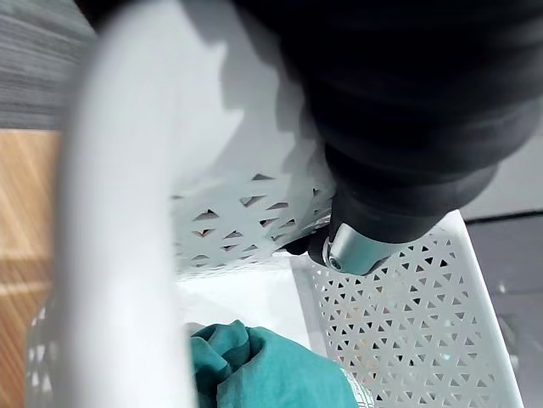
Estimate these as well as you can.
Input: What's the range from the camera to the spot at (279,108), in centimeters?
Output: 6cm.
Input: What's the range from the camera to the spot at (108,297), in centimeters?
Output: 4cm.
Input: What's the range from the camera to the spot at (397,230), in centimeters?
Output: 8cm.
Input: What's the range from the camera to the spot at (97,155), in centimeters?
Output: 4cm.
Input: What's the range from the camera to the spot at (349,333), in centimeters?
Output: 25cm.
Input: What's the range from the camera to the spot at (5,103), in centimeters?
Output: 55cm.
